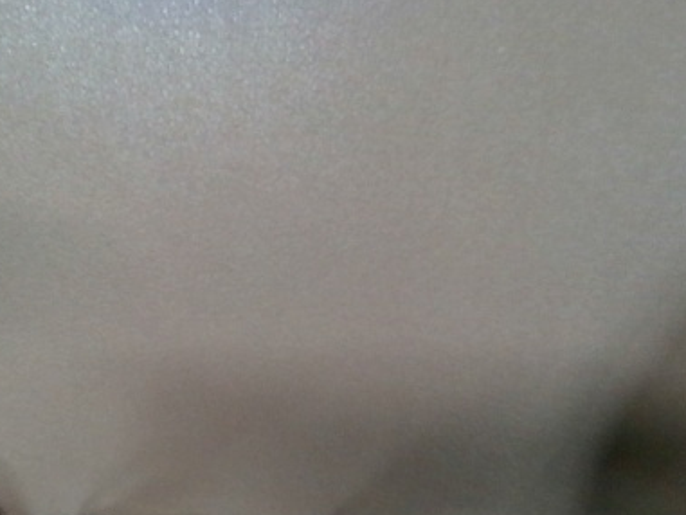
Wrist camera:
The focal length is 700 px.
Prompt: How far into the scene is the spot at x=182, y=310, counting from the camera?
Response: 14.4 cm

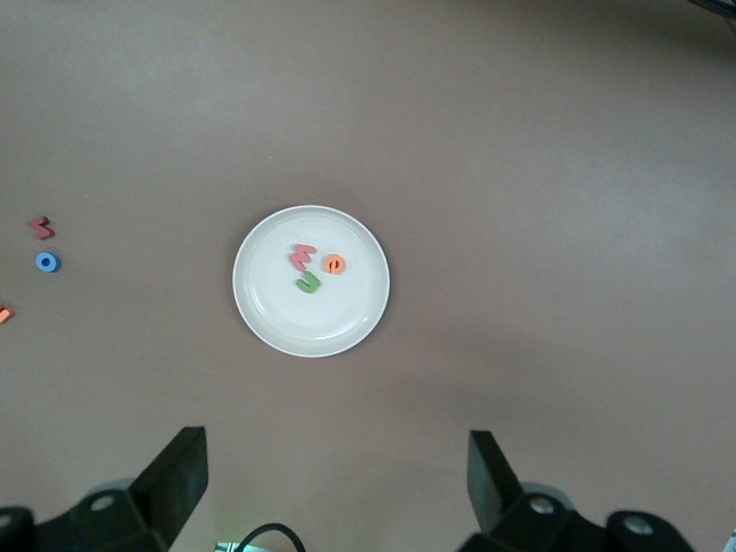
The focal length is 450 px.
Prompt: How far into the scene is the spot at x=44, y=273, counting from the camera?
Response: 57.9 cm

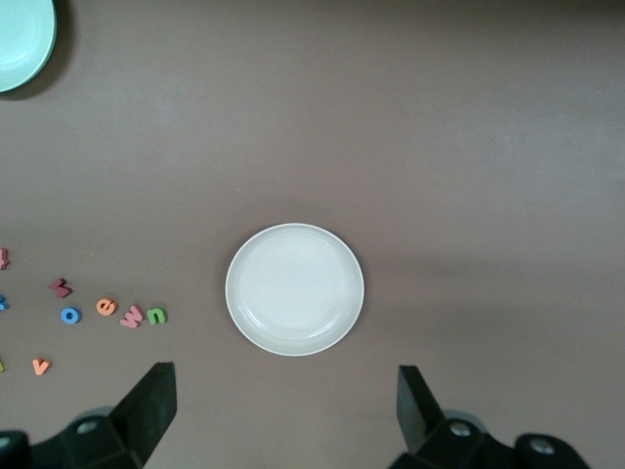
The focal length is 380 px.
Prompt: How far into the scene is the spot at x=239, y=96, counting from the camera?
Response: 52.4 cm

